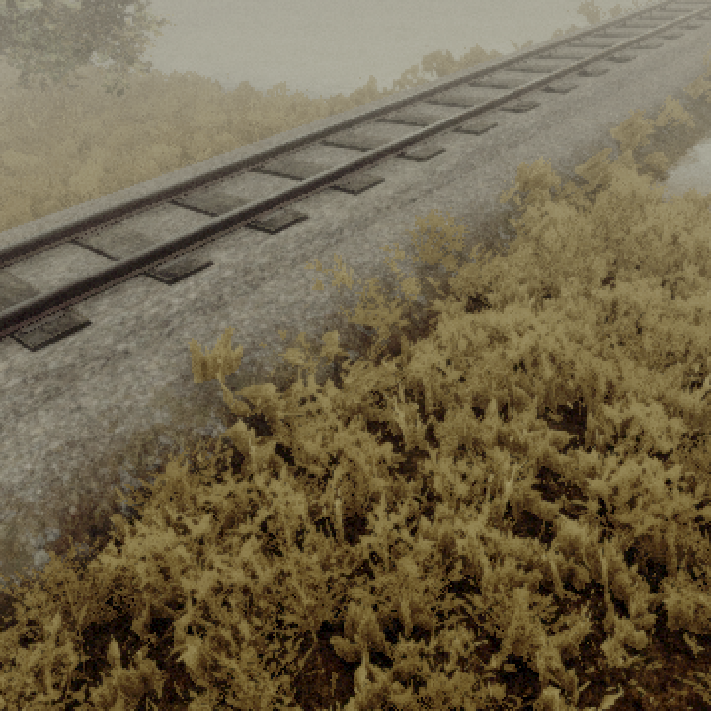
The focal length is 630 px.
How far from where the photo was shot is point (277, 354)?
557 centimetres

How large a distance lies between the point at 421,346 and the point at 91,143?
10.7m

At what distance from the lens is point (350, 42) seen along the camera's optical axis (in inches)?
977

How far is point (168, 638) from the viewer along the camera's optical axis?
13.0 feet

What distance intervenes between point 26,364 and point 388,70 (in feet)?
54.9

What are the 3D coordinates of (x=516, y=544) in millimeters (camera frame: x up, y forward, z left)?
(-1140, 3826, -982)

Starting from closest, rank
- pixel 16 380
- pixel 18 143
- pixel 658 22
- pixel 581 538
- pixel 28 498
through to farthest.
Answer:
pixel 581 538
pixel 28 498
pixel 16 380
pixel 18 143
pixel 658 22

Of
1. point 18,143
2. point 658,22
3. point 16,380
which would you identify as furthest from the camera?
point 658,22

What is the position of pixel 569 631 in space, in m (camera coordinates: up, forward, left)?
(-1.57, 3.60, -1.23)

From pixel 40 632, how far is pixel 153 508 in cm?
89

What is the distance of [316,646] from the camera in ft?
12.4

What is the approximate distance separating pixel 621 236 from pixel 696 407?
2839 millimetres

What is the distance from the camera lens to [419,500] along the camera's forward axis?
4.63m

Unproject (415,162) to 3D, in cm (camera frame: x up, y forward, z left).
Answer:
(270, 876, -85)

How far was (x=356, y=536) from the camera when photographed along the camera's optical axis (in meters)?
4.43

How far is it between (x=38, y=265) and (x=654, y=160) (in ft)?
28.2

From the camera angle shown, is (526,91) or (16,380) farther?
(526,91)

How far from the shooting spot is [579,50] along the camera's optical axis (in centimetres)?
1430

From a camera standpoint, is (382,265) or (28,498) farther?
(382,265)

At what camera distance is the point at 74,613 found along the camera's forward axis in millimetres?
3632

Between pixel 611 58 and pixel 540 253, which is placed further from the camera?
pixel 611 58

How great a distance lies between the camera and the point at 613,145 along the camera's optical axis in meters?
9.51
